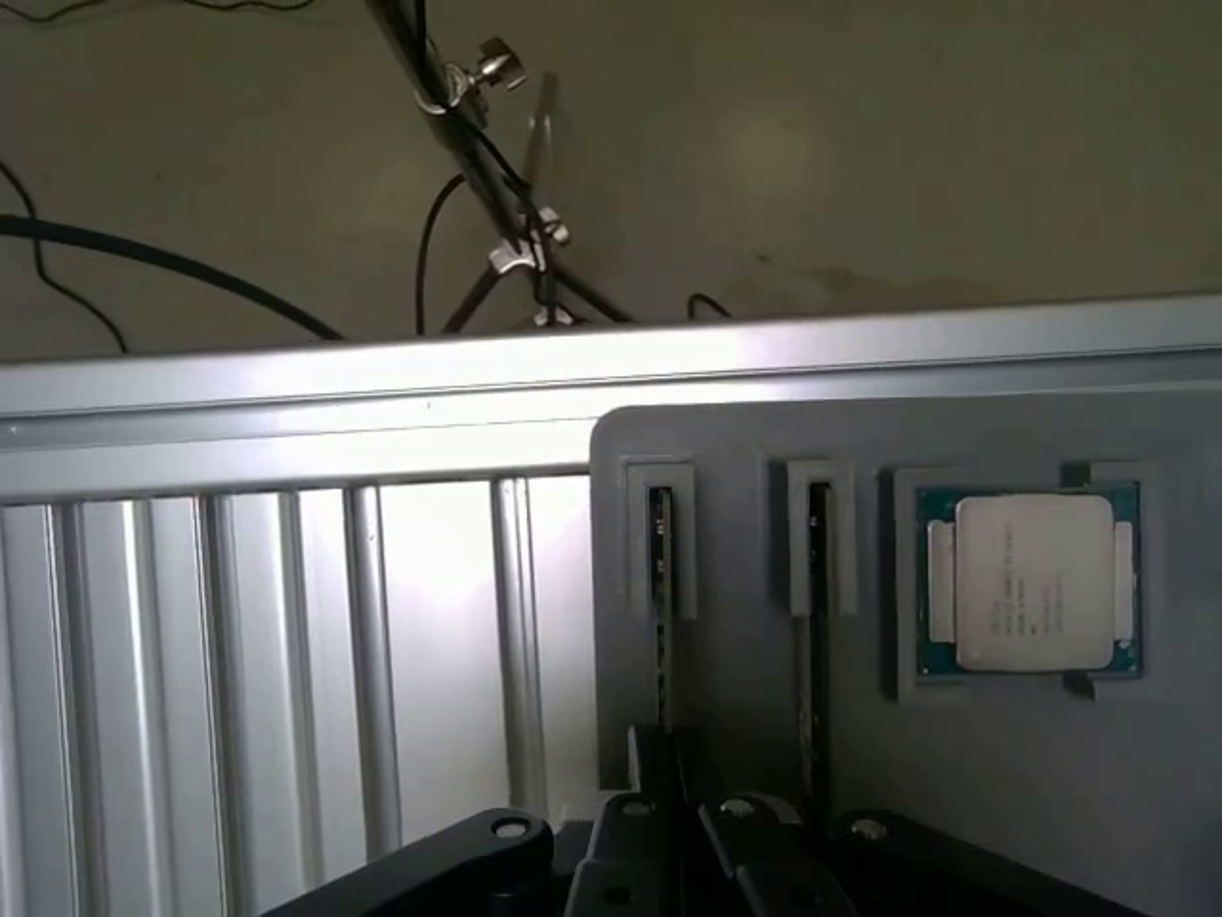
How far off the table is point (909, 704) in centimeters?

Its height is 1.5 centimeters.

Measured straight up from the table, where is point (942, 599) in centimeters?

Its height is 1.9 centimeters.

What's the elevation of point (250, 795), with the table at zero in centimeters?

Its height is 0.0 centimeters.

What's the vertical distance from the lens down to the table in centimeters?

The camera is at 19.9 centimeters.

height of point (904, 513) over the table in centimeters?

Its height is 1.8 centimeters.

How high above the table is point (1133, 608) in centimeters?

It's 1.8 centimeters up.

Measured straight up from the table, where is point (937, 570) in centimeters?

It's 1.9 centimeters up.

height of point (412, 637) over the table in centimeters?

It's 0.0 centimeters up.

